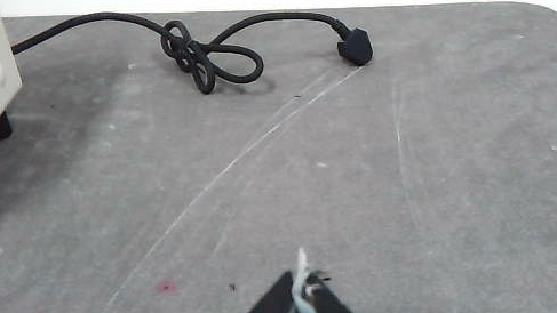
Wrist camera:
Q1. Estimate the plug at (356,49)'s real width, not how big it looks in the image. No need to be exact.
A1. Approximately 4 cm.

